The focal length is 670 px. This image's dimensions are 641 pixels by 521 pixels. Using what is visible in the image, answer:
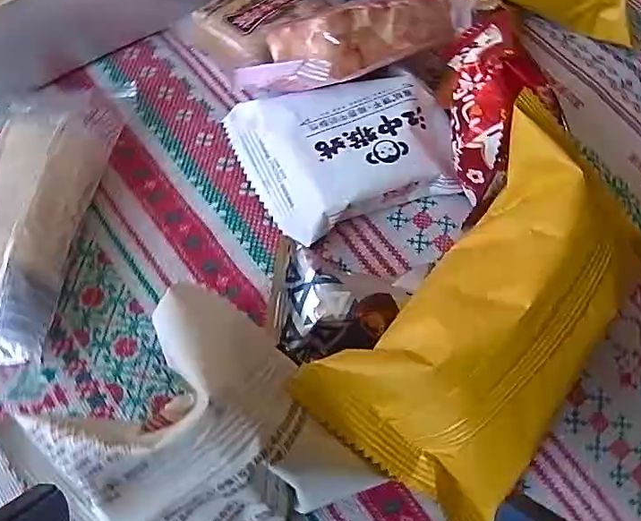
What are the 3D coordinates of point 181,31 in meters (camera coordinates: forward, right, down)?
(0.264, -0.057, -0.097)

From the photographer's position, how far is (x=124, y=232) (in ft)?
0.72

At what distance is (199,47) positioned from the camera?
0.26 meters

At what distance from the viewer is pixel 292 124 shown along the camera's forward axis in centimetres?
22.9

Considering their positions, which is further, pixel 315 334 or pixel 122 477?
pixel 315 334

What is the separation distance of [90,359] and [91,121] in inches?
3.49

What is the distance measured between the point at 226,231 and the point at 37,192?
0.06 m

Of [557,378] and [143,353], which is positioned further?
[143,353]

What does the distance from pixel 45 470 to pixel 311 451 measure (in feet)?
0.24

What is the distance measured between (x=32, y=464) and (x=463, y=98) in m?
0.18

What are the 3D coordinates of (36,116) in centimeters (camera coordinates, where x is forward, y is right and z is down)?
(21.1, -9.6, -5.2)

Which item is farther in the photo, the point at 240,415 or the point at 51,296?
the point at 51,296

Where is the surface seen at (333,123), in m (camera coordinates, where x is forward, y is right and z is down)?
(0.229, 0.005, -0.047)

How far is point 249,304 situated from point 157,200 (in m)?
0.05

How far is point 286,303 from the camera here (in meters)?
0.20

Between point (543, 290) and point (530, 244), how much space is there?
0.01 meters

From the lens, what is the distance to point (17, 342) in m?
0.17

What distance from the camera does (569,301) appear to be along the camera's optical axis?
163 millimetres

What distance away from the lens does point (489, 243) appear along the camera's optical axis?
0.17 m

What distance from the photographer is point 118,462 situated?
0.472 feet

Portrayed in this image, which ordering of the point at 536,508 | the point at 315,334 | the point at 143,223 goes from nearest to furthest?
the point at 536,508
the point at 315,334
the point at 143,223

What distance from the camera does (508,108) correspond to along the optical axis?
20.9 cm

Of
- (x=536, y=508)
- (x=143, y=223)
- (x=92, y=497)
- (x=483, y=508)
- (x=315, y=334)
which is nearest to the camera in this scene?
(x=536, y=508)
